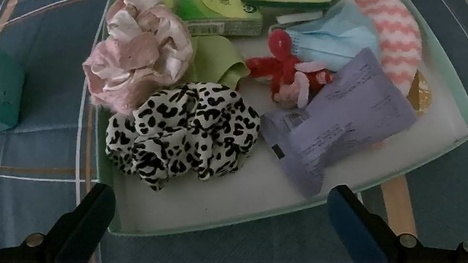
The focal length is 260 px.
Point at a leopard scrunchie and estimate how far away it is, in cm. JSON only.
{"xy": [185, 135], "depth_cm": 14.1}
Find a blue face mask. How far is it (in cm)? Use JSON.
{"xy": [333, 35], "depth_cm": 17.0}
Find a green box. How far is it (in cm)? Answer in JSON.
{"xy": [222, 13], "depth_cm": 18.5}
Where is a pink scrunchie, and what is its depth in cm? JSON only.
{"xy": [135, 54], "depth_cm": 13.9}
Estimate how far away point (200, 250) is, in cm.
14.8
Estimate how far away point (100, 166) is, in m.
0.147
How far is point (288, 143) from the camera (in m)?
0.154
